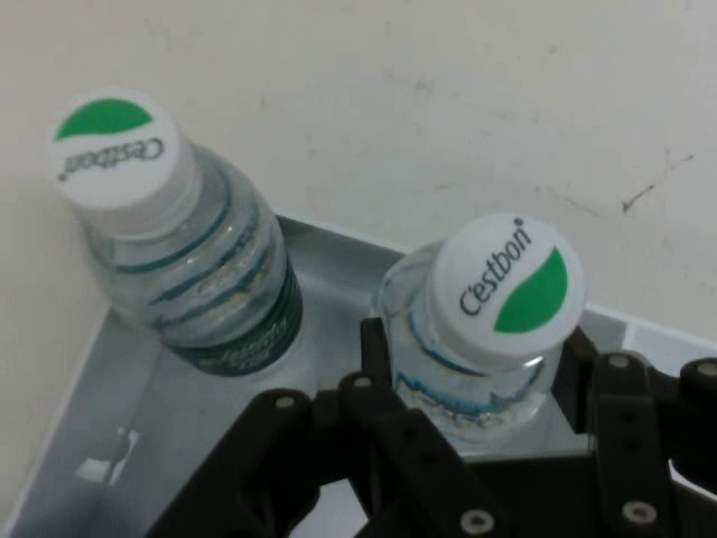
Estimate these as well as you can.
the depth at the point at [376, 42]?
around 38.4 cm
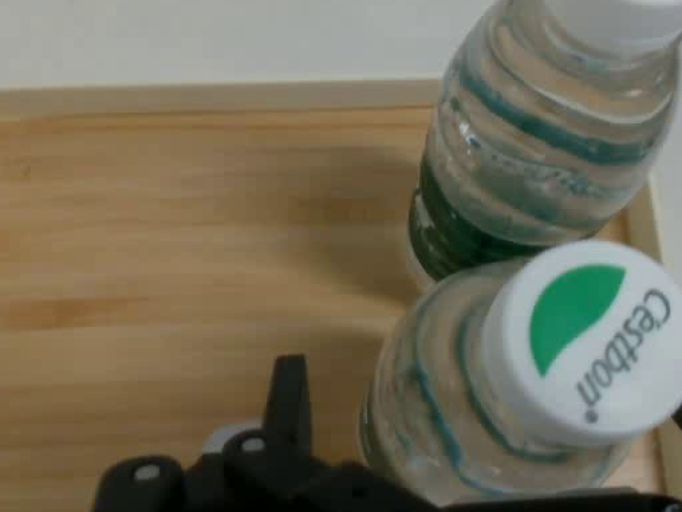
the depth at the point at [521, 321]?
around 13.7 cm
